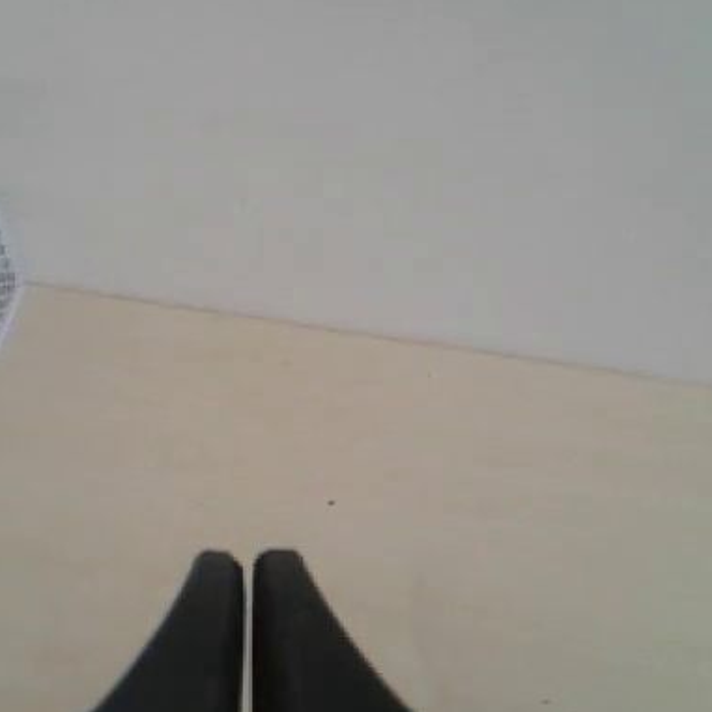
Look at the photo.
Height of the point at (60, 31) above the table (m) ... 0.198
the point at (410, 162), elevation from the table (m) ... 0.150
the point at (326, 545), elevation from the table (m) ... 0.000
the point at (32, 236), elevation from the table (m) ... 0.044
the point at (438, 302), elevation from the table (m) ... 0.043
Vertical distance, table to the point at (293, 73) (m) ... 0.196
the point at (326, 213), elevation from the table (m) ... 0.103
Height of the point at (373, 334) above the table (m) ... 0.000
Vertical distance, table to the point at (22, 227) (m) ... 0.051
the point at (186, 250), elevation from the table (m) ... 0.053
